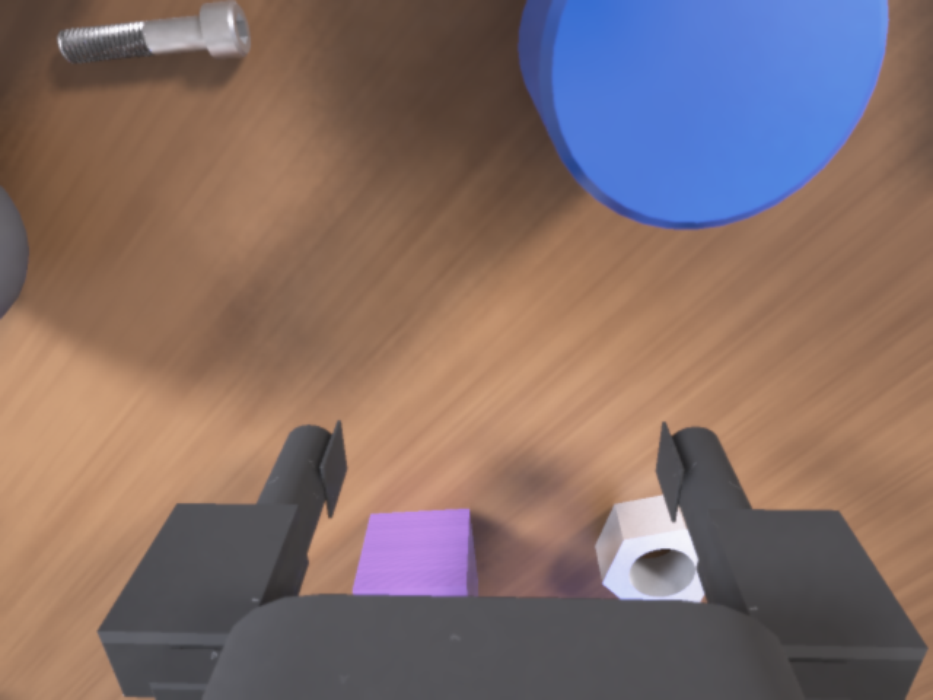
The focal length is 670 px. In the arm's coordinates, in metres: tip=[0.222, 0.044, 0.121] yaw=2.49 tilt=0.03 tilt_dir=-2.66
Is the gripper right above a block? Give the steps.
Block: at (419, 554)
Spot straight below the gripper: (498, 381)
Offset right in the image ≈ -0.019 m
Offset up in the image ≈ -0.039 m
Image right, in the arm's axes = (cos(yaw), sin(yaw)) = (cos(2.49), sin(2.49)) = (-0.795, 0.606)
Image up, in the arm's axes = (-sin(yaw), cos(yaw)) = (-0.606, -0.795)
Move = offset right · image right + offset up · image up = -0.019 · (-0.795, 0.606) + (-0.039) · (-0.606, -0.795) = (0.039, 0.019) m
Target = tip + move = (0.222, 0.044) + (0.039, 0.019) = (0.261, 0.063) m
Distance to move = √(0.039² + 0.019²) = 0.043 m
Lined up (within 0.02 m)? 0.043 ≥ 0.02, so no
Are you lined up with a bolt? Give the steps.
Bolt: at (162, 37)
Spot straight below the gripper: (498, 381)
Offset right in the image ≈ -0.059 m
Offset up in the image ≈ 0.076 m
Image right, in the arm's axes = (cos(yaw), sin(yaw)) = (cos(2.49), sin(2.49)) = (-0.795, 0.606)
Image up, in the arm's axes = (-sin(yaw), cos(yaw)) = (-0.606, -0.795)
Move = offset right · image right + offset up · image up = -0.059 · (-0.795, 0.606) + 0.076 · (-0.606, -0.795) = (0.001, -0.096) m
Target = tip + move = (0.222, 0.044) + (0.001, -0.096) = (0.223, -0.052) m
Distance to move = √(0.001² + (-0.096)²) = 0.096 m
Lined up (within 0.02 m)? 0.096 ≥ 0.02, so no
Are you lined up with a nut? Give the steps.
Nut: at (640, 535)
Spot straight below the gripper: (498, 381)
Offset right in the image ≈ 0.034 m
Offset up in the image ≈ -0.035 m
Image right, in the arm's axes = (cos(yaw), sin(yaw)) = (cos(2.49), sin(2.49)) = (-0.795, 0.606)
Image up, in the arm's axes = (-sin(yaw), cos(yaw)) = (-0.606, -0.795)
Move = offset right · image right + offset up · image up = 0.034 · (-0.795, 0.606) + (-0.035) · (-0.606, -0.795) = (-0.006, 0.048) m
Target = tip + move = (0.222, 0.044) + (-0.006, 0.048) = (0.216, 0.092) m
Distance to move = √((-0.006)² + 0.048²) = 0.048 m
Lined up (within 0.02 m)? 0.048 ≥ 0.02, so no
